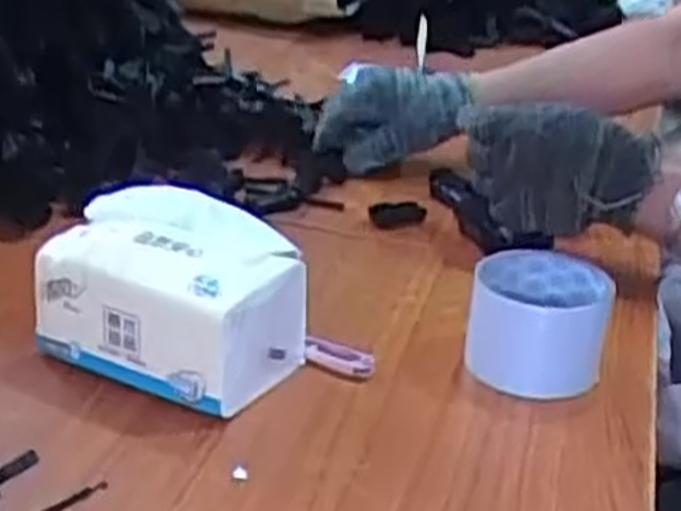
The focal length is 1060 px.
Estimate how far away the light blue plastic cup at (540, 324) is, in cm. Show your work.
Opposite edges: (466, 325), (608, 324)
Real size ≈ 8.9 cm
Apparent size = √((608 − 466)² + (325 − 324)²) = 142 px
Distance = focal length × real size / apparent size = 1060 × 8.9 / 142 = 66.4 cm
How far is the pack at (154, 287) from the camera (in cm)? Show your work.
Opposite edges: (34, 301), (307, 301)
Real size ≈ 16.0 cm
Apparent size = 307 − 34 = 273 px
Distance = focal length × real size / apparent size = 1060 × 16.0 / 273 = 62.1 cm
